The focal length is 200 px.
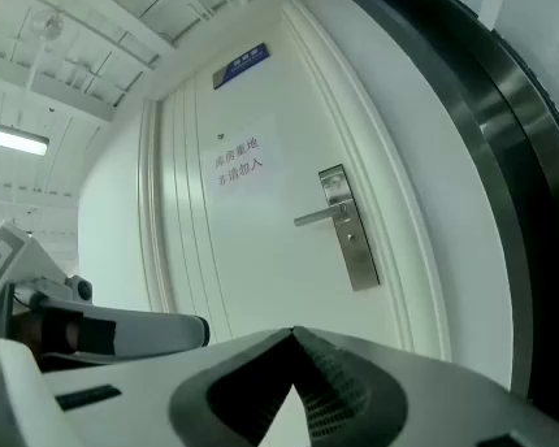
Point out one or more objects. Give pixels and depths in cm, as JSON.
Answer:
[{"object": "blue plate", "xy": [239, 65], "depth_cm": 77.2}, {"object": "lock plate", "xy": [349, 247], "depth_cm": 47.0}]

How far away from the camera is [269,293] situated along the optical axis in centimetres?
56.6

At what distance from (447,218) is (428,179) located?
0.101m

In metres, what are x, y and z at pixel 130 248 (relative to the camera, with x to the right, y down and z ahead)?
(-0.754, 0.118, 0.869)

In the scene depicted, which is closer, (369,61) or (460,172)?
(460,172)

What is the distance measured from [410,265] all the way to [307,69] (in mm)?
719

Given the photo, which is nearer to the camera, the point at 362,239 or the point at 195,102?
the point at 362,239

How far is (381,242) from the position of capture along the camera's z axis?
1.367ft

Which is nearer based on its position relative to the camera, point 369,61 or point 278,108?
point 369,61

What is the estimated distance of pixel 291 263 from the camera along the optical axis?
54.6 centimetres

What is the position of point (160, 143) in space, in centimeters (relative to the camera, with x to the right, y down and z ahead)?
(-64.6, -43.6, 95.5)

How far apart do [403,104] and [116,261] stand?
57.31 inches

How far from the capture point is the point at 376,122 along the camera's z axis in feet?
1.416

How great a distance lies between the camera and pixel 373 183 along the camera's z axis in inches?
17.18

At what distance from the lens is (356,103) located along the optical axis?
466mm

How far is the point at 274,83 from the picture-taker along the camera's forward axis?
26.21 inches

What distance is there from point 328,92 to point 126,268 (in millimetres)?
1178

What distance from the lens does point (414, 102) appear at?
412 mm
